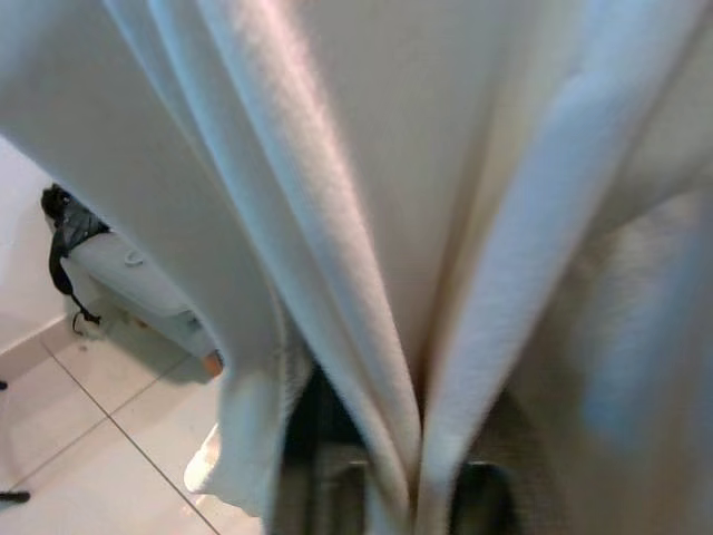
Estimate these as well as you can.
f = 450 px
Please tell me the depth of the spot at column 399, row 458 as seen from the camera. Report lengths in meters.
0.07
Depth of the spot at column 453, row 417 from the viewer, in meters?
0.06
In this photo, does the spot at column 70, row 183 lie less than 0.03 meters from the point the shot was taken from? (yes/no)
no
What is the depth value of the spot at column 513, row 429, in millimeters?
64
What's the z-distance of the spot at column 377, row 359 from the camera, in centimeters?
6
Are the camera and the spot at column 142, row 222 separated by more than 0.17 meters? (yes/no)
no
